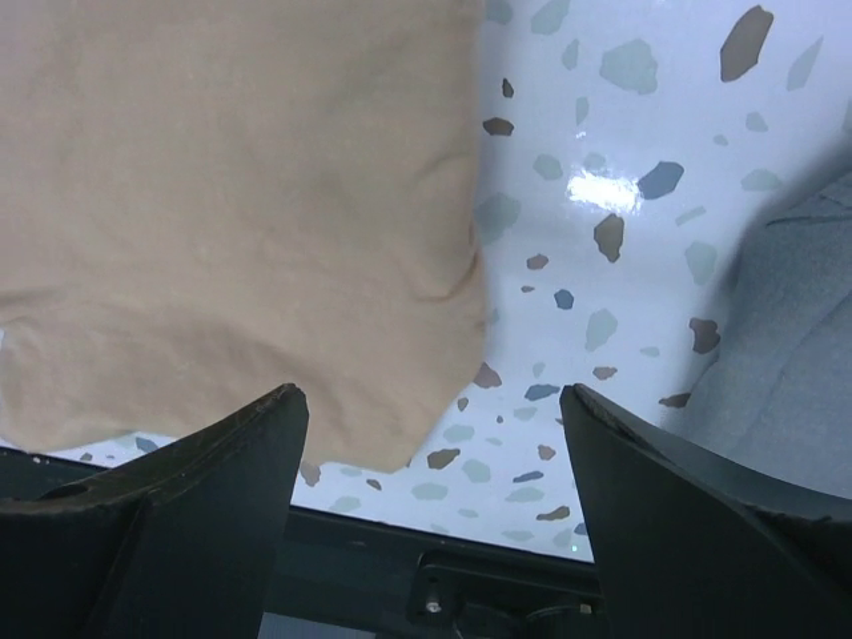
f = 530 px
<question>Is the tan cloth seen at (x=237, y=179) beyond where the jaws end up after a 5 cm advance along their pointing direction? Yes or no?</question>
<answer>Yes</answer>
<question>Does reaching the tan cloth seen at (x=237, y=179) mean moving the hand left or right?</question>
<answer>Left</answer>
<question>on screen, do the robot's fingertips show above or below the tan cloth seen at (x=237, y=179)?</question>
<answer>Below</answer>
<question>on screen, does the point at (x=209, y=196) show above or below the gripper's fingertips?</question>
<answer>Above</answer>
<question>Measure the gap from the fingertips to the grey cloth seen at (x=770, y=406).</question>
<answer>142 mm</answer>
